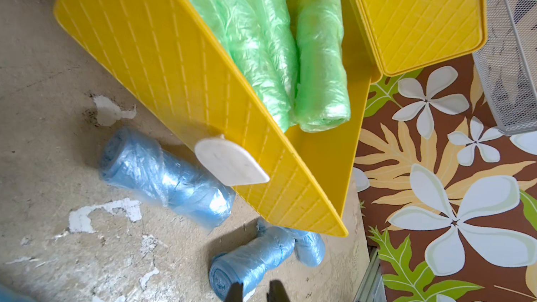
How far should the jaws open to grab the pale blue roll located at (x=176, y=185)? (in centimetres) 3.5 cm
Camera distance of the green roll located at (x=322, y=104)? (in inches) 6.3 in
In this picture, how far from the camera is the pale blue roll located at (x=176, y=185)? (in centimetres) 17.5 cm
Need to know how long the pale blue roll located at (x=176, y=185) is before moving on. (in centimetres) 10.4 cm
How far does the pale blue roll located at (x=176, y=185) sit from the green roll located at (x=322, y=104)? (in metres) 0.116 m
